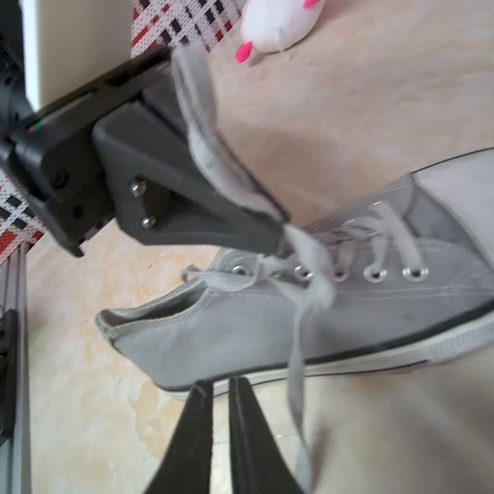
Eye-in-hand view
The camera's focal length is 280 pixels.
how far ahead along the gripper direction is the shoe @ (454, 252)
0.050 m more.
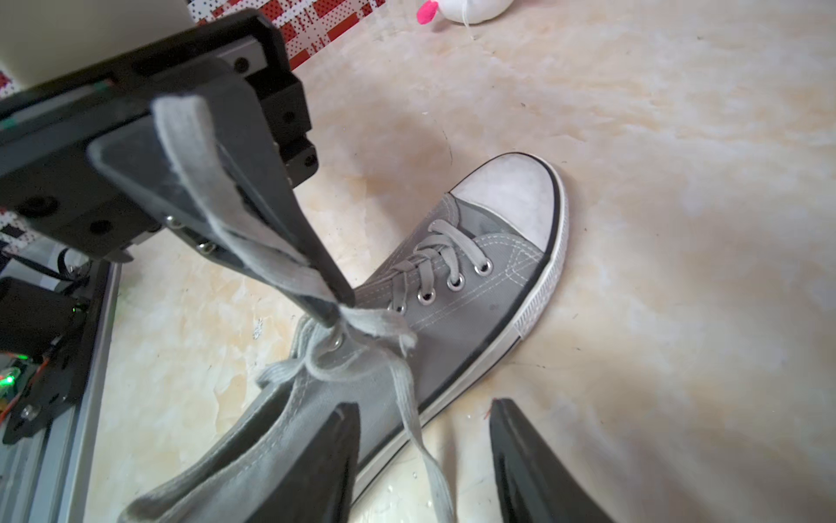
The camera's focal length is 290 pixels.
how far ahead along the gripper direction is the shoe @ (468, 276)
0.069 m more.
